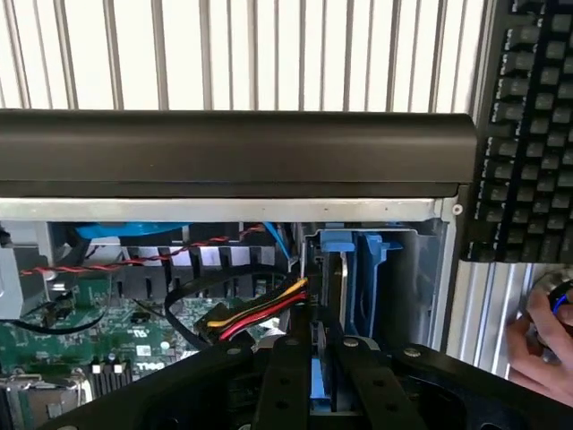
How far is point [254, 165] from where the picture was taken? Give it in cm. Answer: 15.4 cm
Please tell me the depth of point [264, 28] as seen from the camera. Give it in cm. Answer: 30.4 cm
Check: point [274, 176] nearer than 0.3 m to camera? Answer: yep
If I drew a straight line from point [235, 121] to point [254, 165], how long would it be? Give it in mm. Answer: 21 mm
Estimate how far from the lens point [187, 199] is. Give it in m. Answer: 0.159 m
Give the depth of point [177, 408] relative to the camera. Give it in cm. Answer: 8.4 cm
